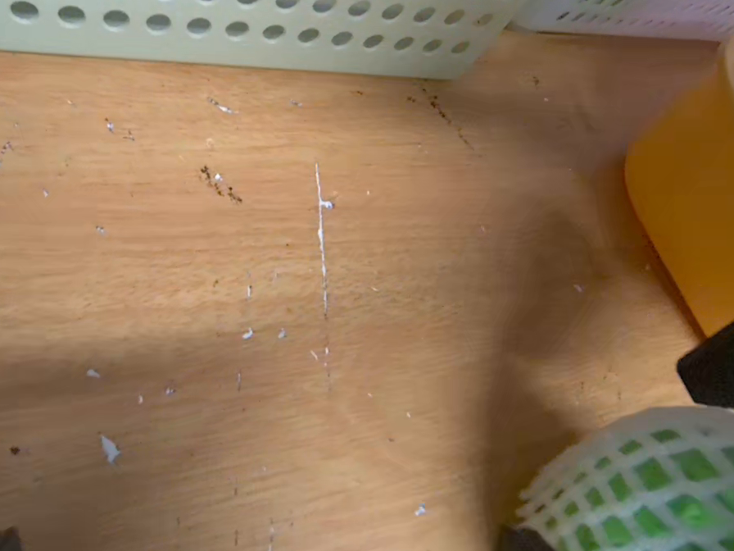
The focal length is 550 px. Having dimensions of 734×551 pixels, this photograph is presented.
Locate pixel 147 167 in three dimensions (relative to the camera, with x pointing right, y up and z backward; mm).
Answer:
(-79, 36, -185)

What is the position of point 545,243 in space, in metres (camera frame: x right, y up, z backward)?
(0.074, 0.014, -0.264)

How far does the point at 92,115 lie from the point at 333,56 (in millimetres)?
101

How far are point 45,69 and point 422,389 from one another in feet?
0.571

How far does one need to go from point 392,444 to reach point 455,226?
92mm

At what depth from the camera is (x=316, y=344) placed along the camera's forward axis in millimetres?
192

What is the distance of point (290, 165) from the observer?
0.706 ft

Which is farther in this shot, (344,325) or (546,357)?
(546,357)

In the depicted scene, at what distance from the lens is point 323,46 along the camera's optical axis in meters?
0.220

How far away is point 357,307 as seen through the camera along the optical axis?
8.08 inches

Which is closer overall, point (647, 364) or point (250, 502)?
point (250, 502)

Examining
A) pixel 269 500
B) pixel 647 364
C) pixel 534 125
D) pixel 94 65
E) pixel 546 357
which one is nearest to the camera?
pixel 269 500

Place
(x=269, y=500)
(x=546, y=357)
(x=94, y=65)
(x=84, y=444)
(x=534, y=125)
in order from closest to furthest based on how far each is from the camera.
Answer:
(x=84, y=444) → (x=269, y=500) → (x=94, y=65) → (x=546, y=357) → (x=534, y=125)

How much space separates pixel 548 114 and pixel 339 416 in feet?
0.632

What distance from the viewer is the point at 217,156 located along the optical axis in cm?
20.1

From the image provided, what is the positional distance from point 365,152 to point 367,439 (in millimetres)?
110

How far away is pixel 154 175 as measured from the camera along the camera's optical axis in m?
0.185

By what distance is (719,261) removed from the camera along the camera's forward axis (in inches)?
10.24

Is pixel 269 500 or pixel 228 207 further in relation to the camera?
pixel 228 207

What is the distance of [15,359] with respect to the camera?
0.144m

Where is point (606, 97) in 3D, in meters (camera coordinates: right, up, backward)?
(0.124, 0.091, -0.330)

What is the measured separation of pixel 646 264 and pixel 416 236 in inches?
4.77

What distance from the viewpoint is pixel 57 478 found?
0.139 m
